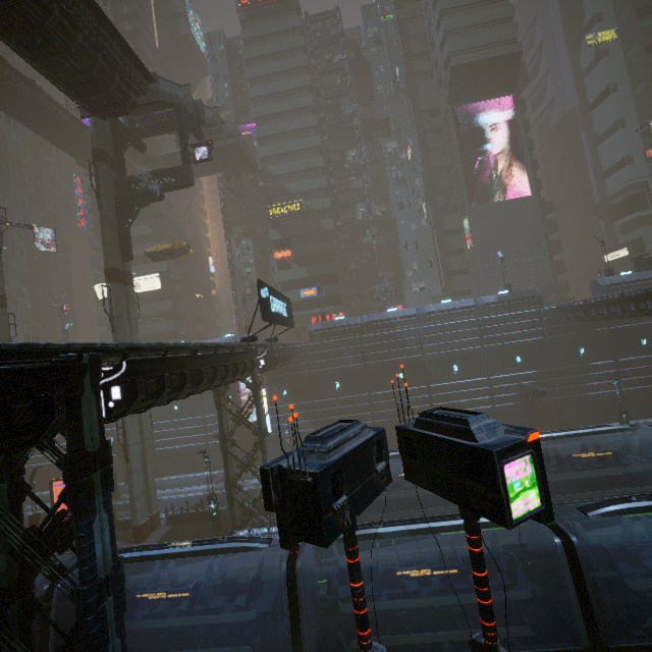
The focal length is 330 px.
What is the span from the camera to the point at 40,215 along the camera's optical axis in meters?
61.0

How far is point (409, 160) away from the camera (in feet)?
153

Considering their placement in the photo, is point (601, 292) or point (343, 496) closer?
point (343, 496)

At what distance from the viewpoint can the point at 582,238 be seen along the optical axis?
6275cm

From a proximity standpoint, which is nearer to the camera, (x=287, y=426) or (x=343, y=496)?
(x=343, y=496)

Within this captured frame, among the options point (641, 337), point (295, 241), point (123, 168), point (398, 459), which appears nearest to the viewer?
point (398, 459)

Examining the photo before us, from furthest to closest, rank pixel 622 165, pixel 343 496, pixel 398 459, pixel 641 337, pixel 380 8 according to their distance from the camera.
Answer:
pixel 622 165 > pixel 380 8 > pixel 641 337 > pixel 398 459 > pixel 343 496

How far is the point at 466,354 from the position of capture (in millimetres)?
32906

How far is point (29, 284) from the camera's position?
55719mm

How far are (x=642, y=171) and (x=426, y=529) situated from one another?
68248 millimetres

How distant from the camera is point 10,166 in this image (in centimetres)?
5534

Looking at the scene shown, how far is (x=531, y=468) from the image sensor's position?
545 centimetres

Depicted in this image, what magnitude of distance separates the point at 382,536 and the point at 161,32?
256 feet

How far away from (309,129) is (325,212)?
12.2m

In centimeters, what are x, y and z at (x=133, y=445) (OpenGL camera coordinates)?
(-1338, -834, -2272)

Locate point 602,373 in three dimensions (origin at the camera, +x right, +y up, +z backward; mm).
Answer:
(26832, -4596, -31625)

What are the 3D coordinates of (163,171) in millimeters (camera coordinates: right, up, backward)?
(-12282, 11666, -24641)

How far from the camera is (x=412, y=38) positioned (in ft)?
164

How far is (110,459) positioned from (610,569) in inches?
602

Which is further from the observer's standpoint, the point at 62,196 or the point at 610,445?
the point at 62,196

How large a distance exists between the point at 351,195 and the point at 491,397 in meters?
33.7

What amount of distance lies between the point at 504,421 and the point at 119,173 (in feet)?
133

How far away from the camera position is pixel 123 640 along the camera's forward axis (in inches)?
322
